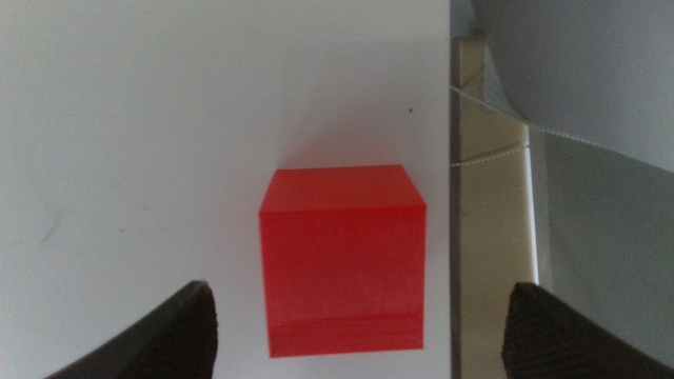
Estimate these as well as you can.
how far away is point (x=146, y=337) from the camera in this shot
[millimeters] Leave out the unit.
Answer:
86
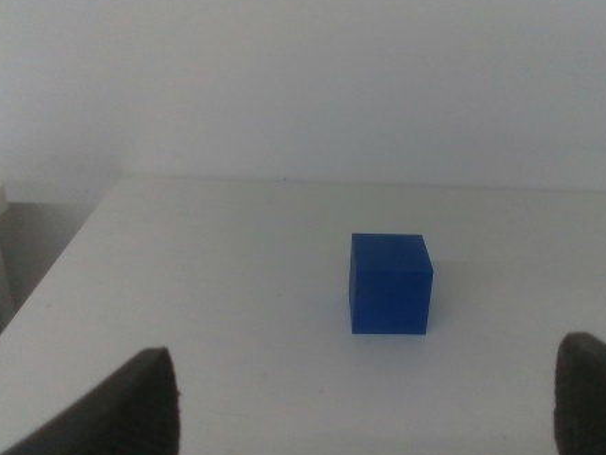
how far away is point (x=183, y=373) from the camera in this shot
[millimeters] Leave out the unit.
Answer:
377
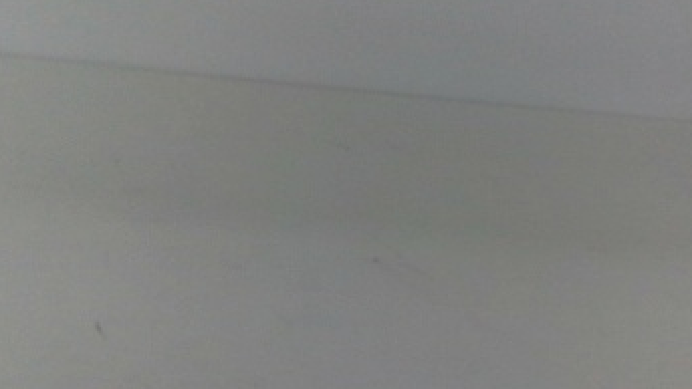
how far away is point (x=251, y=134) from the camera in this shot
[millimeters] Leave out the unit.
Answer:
568
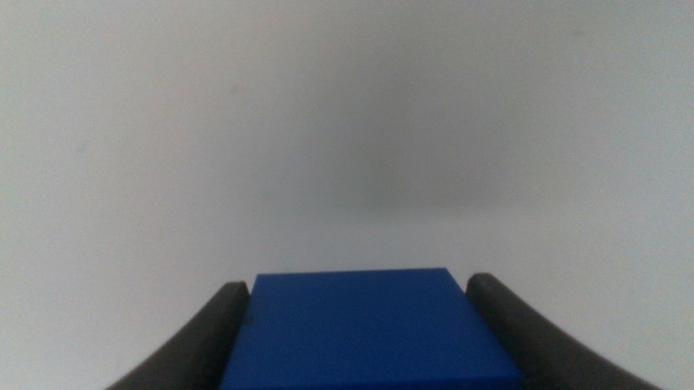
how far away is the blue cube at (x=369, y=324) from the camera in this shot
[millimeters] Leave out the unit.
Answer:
102
